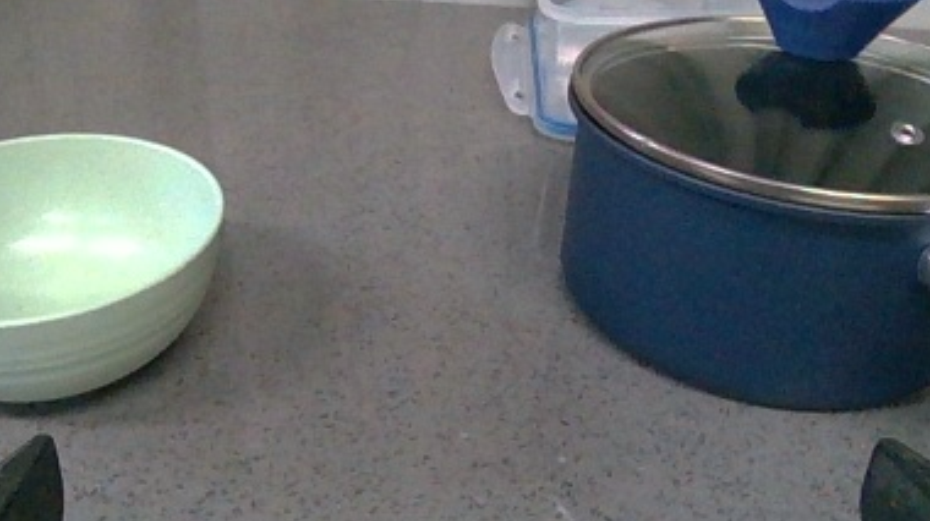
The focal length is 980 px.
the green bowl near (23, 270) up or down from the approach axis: down
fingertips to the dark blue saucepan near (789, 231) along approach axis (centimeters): 19
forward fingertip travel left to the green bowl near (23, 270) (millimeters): 270
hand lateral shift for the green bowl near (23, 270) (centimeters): left 15
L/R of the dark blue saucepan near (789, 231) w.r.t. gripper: right
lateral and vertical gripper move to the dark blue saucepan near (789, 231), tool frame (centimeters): right 13 / down 8
